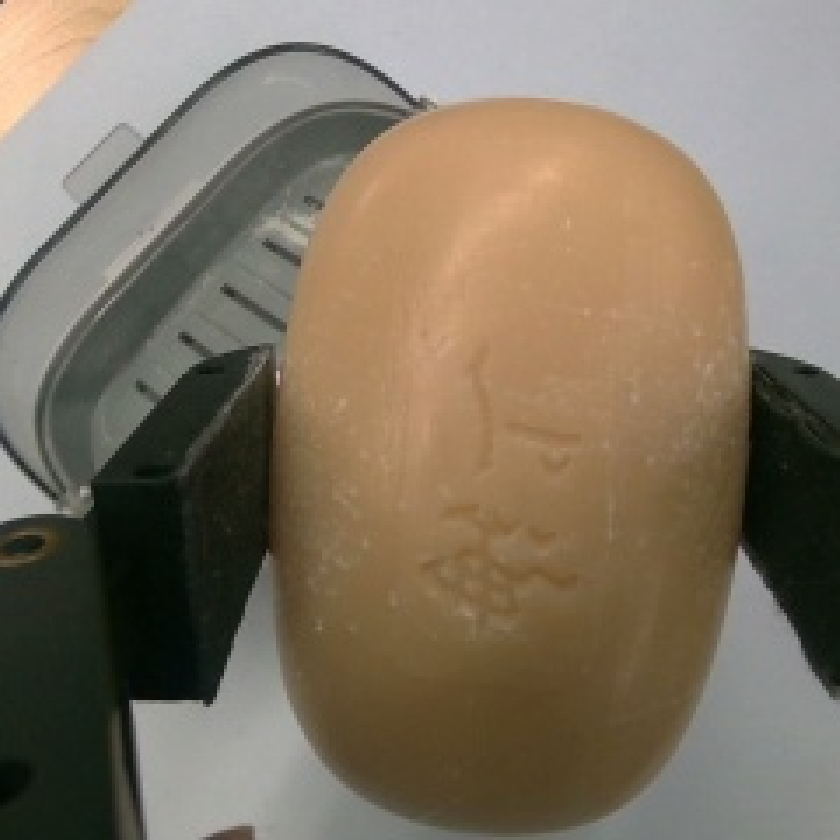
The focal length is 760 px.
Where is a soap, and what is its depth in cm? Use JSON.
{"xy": [516, 393], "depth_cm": 8.3}
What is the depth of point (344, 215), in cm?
9.5
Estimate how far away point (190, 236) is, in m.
0.191
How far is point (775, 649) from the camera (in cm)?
19.5
